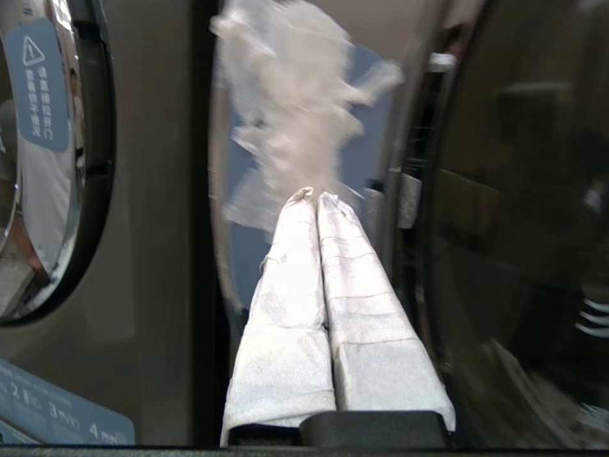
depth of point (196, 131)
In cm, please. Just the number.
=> 32.0
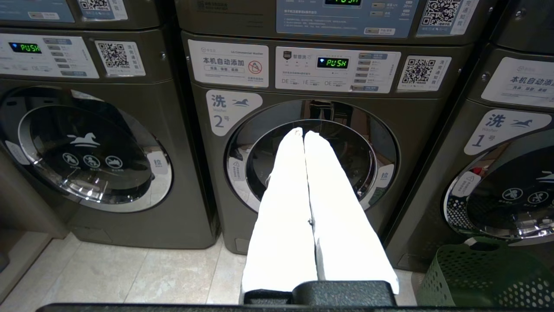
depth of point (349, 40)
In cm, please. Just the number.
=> 61.2
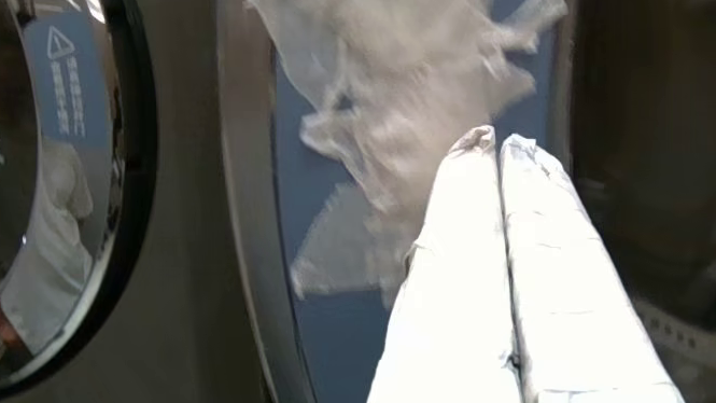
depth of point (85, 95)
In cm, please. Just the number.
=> 56.7
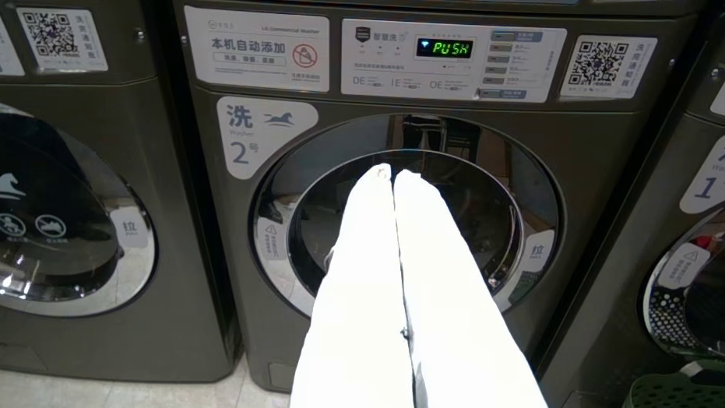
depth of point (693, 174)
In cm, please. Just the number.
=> 77.0
